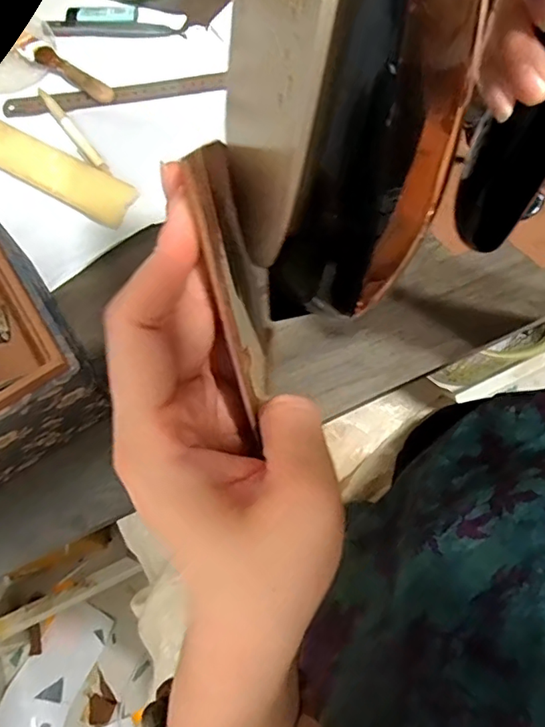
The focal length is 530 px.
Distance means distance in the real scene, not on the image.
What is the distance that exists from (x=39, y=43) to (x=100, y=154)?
0.518 ft

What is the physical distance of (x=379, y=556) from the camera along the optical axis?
33.9cm

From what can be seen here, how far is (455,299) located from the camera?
17.75 inches

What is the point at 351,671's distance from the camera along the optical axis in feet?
0.870

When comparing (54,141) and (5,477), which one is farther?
(54,141)

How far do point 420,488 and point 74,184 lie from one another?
399 millimetres

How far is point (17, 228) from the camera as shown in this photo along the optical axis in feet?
1.594

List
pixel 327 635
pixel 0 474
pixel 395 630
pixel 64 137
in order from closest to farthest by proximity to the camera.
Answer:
1. pixel 395 630
2. pixel 327 635
3. pixel 0 474
4. pixel 64 137

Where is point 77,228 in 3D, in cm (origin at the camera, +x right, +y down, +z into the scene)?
(-18.0, -12.4, 48.6)

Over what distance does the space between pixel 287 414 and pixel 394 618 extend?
0.146 m

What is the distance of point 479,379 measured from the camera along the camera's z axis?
44.44 inches

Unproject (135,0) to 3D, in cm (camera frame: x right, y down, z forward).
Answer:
(-15.7, -41.6, 60.0)

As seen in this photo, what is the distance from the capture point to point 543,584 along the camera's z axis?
0.752 ft

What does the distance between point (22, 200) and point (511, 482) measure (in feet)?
1.551

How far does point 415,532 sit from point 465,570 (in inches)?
1.83

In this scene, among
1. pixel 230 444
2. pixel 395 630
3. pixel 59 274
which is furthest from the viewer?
pixel 59 274

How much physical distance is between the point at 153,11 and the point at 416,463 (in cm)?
57.4

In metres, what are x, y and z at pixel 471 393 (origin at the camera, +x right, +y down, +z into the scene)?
(0.406, 0.061, 1.096)

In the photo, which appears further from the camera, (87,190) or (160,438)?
(87,190)

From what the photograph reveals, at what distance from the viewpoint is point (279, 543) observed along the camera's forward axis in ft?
0.518

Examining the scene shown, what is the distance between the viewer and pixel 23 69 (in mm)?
553

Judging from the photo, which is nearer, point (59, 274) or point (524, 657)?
point (524, 657)

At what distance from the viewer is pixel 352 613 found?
308 millimetres
